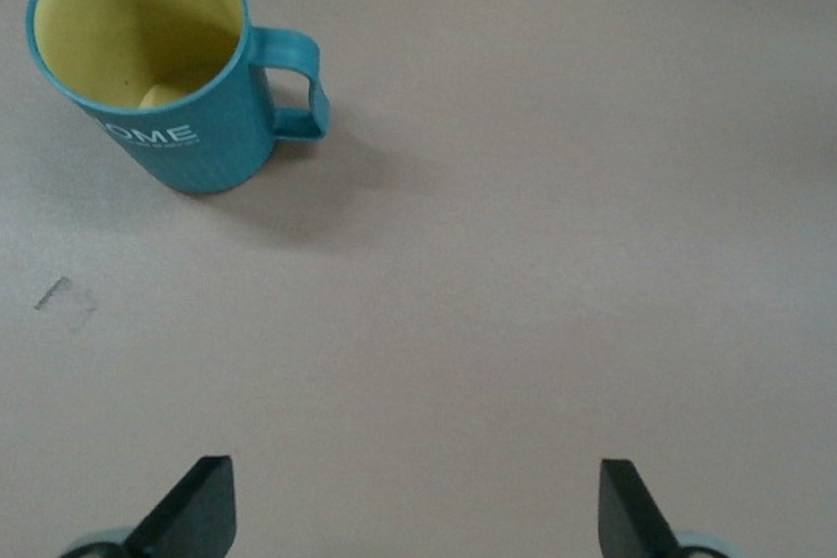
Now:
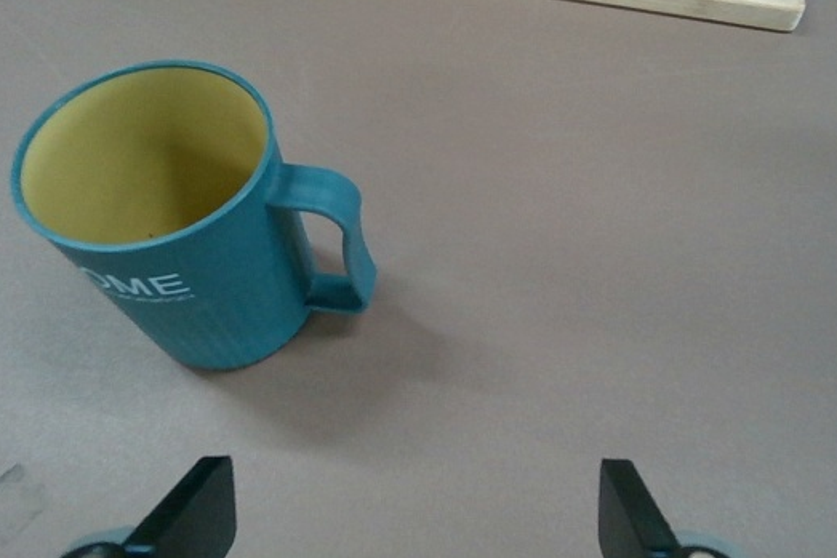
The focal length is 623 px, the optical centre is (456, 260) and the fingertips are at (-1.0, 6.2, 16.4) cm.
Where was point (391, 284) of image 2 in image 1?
[338, 111]
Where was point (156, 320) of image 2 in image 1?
[163, 160]
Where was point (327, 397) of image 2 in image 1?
[300, 207]
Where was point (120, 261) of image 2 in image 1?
[145, 120]
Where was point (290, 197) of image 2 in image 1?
[267, 57]
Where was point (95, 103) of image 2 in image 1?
out of view
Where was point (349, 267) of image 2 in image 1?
[312, 107]
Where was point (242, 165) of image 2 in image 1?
[205, 18]
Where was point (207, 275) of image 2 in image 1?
[208, 124]
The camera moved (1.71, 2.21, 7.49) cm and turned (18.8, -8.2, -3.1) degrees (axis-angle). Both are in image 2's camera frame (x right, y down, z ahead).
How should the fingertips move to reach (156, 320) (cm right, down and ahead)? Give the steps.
Same point in image 1: (163, 160)
Lens distortion: small
With the camera's turn undone = (163, 160) rotated by (-18.8, 8.2, 3.1) degrees = (267, 354)
Shift in x = 267 - 156 = 111 px
Pixels from centre = 267 - 456 = -189 px
Depth = (focal length × move right - pixels from centre × move ahead) / shift = (623 × 1.71 - (-189) × 7.49) / 111 = (1065.33 - (-1415.61)) / 111 = 2480.94 / 111 = 22.4 cm
Right of the camera = (x - centre x) × depth / focal length = (156 - 456) × 22.4 / 623 = -10.8 cm
Down from the camera = (y - centre y) × depth / focal length = (320 - 260) × 22.4 / 623 = 2.2 cm
Offset = (right, down, depth) - fingertips = (-10.8, 2.2, 22.4) - (-1.0, 6.2, 16.4) = (-9.8, -4.0, 6.0) cm
Between the fingers? no
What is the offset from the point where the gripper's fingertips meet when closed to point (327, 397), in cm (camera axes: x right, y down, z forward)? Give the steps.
Same point in image 1: (300, 207)
Lens distortion: small
With the camera's turn undone = (300, 207) rotated by (-18.8, 8.2, 3.1) degrees = (388, 408)
Shift in x = 388 - 327 = 61 px
Pixels from centre = 388 - 456 = -68 px
Depth = (focal length × move right - pixels from centre × move ahead) / shift = (623 × 1.71 - (-68) × 7.49) / 61 = (1065.33 - (-509.32)) / 61 = 1574.65 / 61 = 25.8 cm
Right of the camera = (x - centre x) × depth / focal length = (327 - 456) × 25.8 / 623 = -5.3 cm
Down from the camera = (y - centre y) × depth / focal length = (397 - 260) × 25.8 / 623 = 5.7 cm
Offset = (right, down, depth) - fingertips = (-5.3, 5.7, 25.8) - (-1.0, 6.2, 16.4) = (-4.3, -0.5, 9.4) cm
Between the fingers? no
